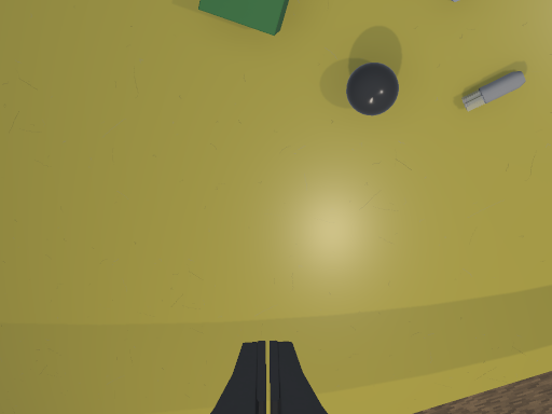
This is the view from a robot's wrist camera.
Q: For alignment with the ball, how should the TCP move sideways and vertically in the tool frame?
A: Aiming the tool tip at the ball without moving forward requires 8.5 centimeters to the right and 0.2 centimeters up.
Q: For alignment with the spot at (x=35, y=37), how should the TCP move sideways and vertically in the tool frame?
A: To line the gripper up with the spot at (x=35, y=37), it should move 21.4 centimeters to the left and 3.3 centimeters up.
Q: Which side of the fingers is the spot at (x=231, y=179) on, and how far over?
A: The side offset from the fingertips to the spot at (x=231, y=179) works out to 3.5 centimeters to the left.
